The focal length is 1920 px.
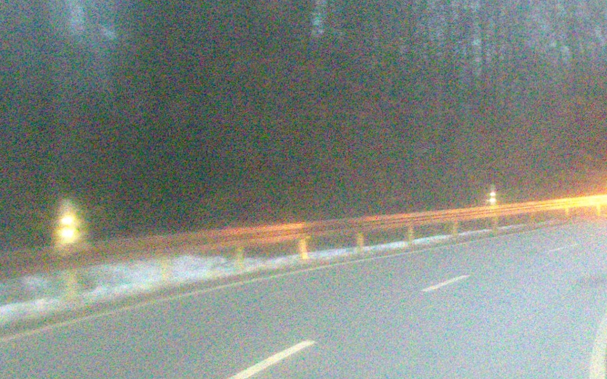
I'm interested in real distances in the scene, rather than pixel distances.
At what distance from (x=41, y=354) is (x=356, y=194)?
122 feet

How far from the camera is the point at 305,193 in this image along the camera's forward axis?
162ft

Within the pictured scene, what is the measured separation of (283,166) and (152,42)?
32.7 ft

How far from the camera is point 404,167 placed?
65491 millimetres

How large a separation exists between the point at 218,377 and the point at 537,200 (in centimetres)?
3575

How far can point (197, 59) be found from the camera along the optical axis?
43979 mm

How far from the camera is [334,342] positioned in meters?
18.5

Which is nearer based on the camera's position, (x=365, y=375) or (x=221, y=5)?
(x=365, y=375)

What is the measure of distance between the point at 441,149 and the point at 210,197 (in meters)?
19.5

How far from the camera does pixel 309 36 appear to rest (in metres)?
49.0

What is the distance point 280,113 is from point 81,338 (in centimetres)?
3088

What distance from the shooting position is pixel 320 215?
166 ft

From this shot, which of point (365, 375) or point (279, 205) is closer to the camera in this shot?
point (365, 375)

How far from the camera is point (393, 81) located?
2317 inches

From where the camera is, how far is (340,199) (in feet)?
166

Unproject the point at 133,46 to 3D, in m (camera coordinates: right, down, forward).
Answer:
(-3.72, -3.13, 42.55)

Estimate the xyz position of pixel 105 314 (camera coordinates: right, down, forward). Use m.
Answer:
(-2.23, 1.40, 21.80)

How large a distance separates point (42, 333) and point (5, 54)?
15.4 meters

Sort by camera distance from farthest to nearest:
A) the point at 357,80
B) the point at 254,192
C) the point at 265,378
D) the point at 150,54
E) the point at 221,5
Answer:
the point at 357,80 > the point at 221,5 > the point at 254,192 > the point at 150,54 > the point at 265,378

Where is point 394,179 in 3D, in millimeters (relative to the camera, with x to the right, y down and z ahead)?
(2765, -322, 58571)

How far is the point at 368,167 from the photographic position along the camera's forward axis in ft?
193

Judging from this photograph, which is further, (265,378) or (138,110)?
(138,110)

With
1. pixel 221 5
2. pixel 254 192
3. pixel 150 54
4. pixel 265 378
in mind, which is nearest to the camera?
pixel 265 378
